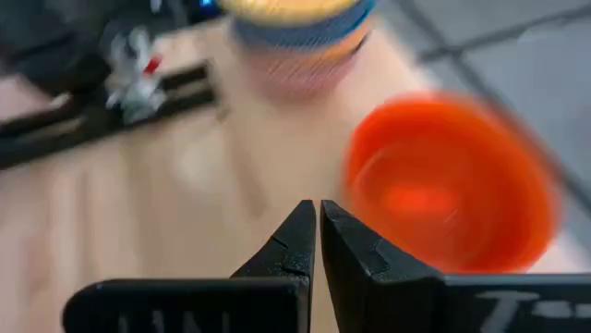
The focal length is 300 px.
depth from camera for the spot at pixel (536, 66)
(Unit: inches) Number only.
67.5
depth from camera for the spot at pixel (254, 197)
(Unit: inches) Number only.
15.8
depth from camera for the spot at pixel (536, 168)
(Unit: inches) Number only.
7.3
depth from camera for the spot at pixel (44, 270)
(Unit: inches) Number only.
14.0
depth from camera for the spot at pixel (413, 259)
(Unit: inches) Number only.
2.6
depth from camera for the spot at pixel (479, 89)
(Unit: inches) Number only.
64.1
